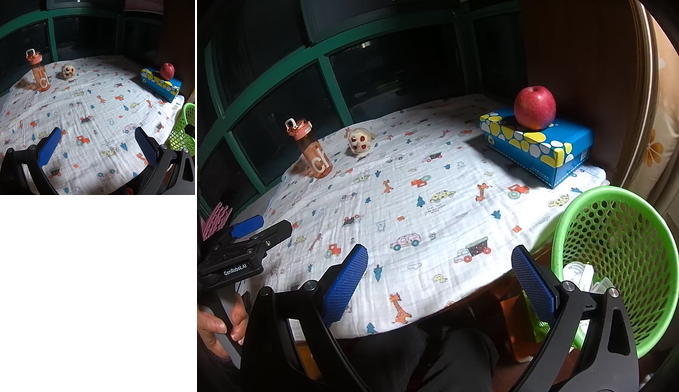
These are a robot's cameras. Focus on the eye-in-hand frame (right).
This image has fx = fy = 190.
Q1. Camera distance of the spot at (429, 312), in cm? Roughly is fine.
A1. ~21 centimeters

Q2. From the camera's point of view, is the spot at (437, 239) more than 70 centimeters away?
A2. No

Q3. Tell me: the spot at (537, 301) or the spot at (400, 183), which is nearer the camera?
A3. The spot at (537, 301)

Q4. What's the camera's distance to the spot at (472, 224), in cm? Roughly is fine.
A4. ~30 centimeters

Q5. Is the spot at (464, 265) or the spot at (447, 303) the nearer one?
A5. The spot at (447, 303)

